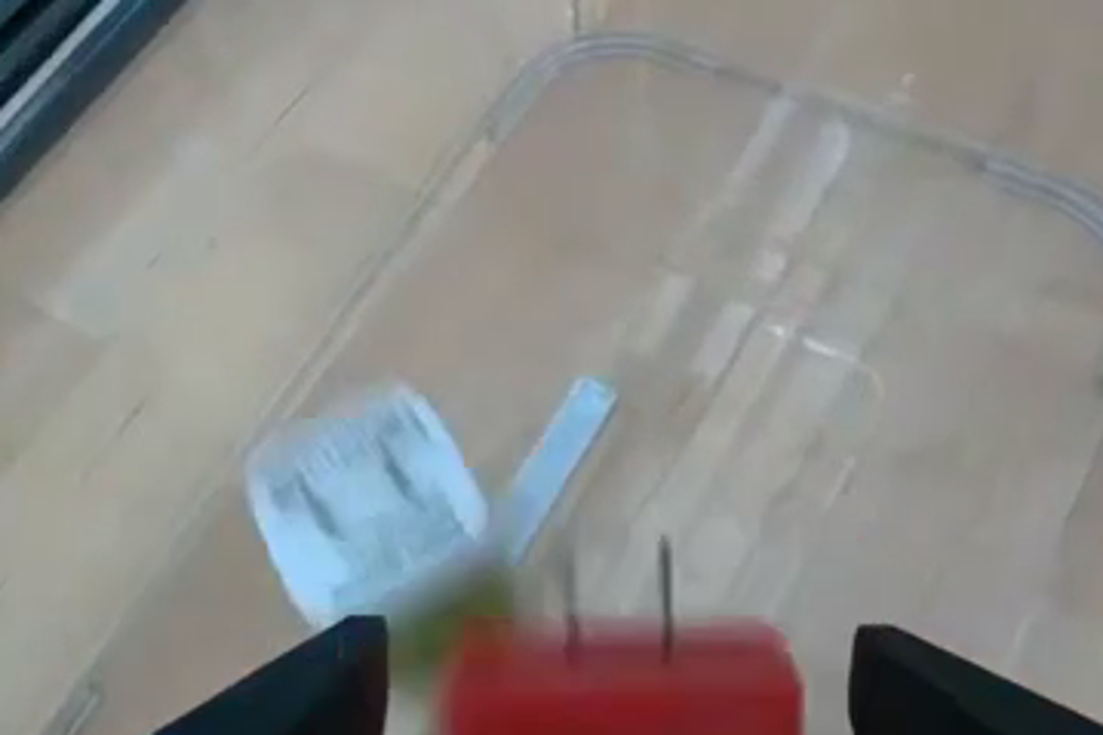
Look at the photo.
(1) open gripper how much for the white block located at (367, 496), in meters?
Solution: 0.034 m
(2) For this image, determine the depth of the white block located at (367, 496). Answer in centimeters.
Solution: 15.8 cm
